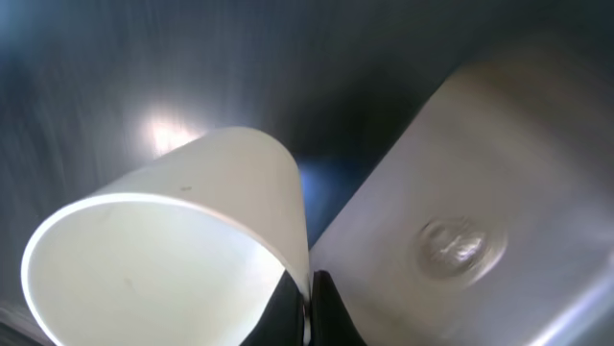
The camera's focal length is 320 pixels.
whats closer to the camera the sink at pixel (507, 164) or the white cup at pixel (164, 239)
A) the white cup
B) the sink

A) the white cup

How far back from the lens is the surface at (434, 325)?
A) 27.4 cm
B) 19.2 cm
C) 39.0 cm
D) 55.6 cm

A) 27.4 cm

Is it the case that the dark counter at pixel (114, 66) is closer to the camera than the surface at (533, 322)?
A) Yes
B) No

A) Yes

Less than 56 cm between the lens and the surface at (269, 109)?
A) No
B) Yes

B) Yes

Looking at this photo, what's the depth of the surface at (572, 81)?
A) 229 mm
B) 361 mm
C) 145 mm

A) 229 mm

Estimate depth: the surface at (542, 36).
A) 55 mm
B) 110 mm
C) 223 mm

C) 223 mm

